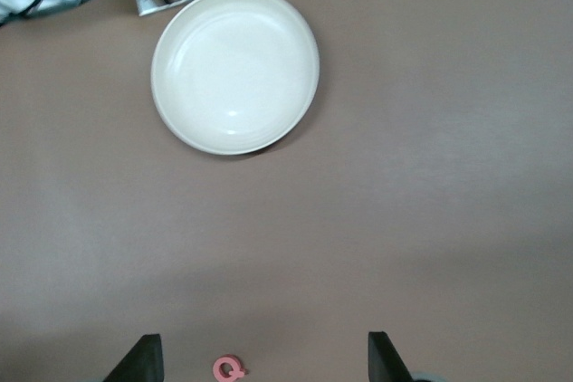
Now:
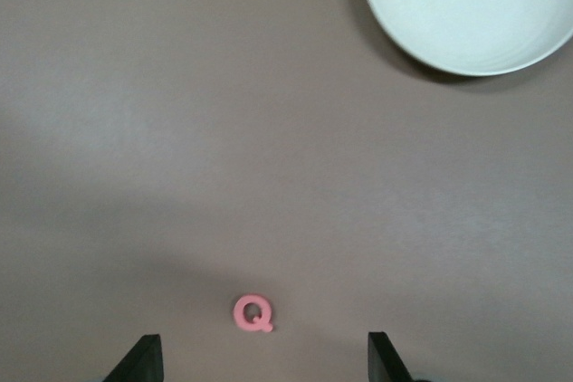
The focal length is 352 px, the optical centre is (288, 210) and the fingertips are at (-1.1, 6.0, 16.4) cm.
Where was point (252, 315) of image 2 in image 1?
[227, 370]
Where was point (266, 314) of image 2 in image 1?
[236, 367]
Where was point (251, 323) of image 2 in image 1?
[228, 377]
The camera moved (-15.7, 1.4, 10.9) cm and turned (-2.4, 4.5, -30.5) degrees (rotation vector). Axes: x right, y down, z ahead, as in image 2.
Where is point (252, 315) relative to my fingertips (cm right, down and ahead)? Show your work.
In image 1: (227, 370)
Lens distortion: small
Corrected for the turn = (227, 370) rotated by (2.4, -4.5, 30.5) degrees = (130, 297)
Disparity in x = 130 - 252 = -122 px
Pixels from centre = 130 - 288 = -158 px
Depth = (focal length * move right - pixels from centre * move ahead) / disparity = (352 * (-15.7) - (-158) * 10.9) / (-122) = (-5526.4 - (-1722.2)) / (-122) = -3804.2 / (-122) = 31.2 cm
Right of the camera = (x - centre x) * depth / focal length = (252 - 288) * 31.2 / 352 = -3.2 cm
Down from the camera = (y - centre y) * depth / focal length = (315 - 210) * 31.2 / 352 = 9.3 cm
From the fingertips = (right, down, depth) - fingertips = (-3.2, 9.3, 31.2) - (-1.1, 6.0, 16.4) = (-2.1, 3.3, 14.8) cm
Between the fingers? no
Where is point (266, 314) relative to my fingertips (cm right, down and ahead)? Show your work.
In image 1: (236, 367)
Lens distortion: small
Corrected for the turn = (236, 367) rotated by (2.4, -4.5, 30.5) degrees = (140, 298)
Disparity in x = 140 - 266 = -126 px
Pixels from centre = 140 - 288 = -148 px
Depth = (focal length * move right - pixels from centre * move ahead) / disparity = (352 * (-15.7) - (-148) * 10.9) / (-126) = (-5526.4 - (-1613.2)) / (-126) = -3913.2 / (-126) = 31.1 cm
Right of the camera = (x - centre x) * depth / focal length = (266 - 288) * 31.1 / 352 = -1.9 cm
Down from the camera = (y - centre y) * depth / focal length = (314 - 210) * 31.1 / 352 = 9.2 cm
From the fingertips = (right, down, depth) - fingertips = (-1.9, 9.2, 31.1) - (-1.1, 6.0, 16.4) = (-0.8, 3.2, 14.7) cm
Between the fingers? no
